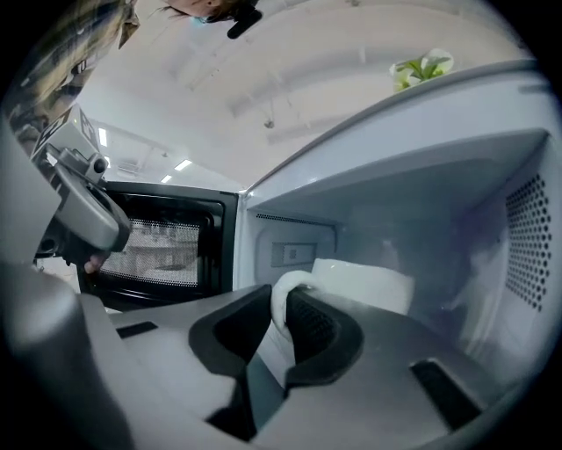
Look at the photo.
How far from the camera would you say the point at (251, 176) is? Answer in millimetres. About 3388 mm from the camera.
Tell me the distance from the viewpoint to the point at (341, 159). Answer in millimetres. It's roughly 73 mm from the lens.
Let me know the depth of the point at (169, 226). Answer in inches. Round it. Approximately 8 in.
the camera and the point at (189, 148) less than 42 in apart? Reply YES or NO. NO
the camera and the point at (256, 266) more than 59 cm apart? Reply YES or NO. NO
